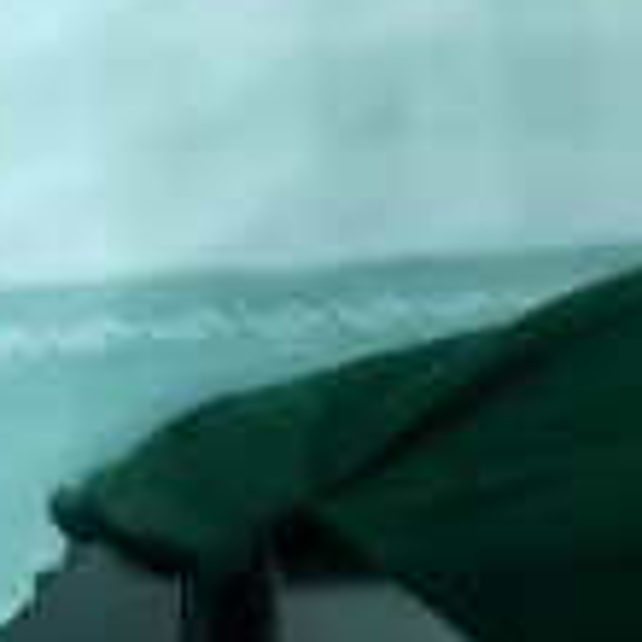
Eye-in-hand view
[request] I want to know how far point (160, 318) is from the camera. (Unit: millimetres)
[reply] approximately 475 millimetres
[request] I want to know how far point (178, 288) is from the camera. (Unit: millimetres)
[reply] approximately 479 millimetres
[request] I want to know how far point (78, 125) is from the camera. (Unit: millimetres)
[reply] approximately 475 millimetres
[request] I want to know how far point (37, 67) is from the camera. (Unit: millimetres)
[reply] approximately 473 millimetres
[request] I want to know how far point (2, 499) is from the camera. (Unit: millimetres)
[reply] approximately 448 millimetres
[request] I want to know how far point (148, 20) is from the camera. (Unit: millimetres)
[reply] approximately 489 millimetres
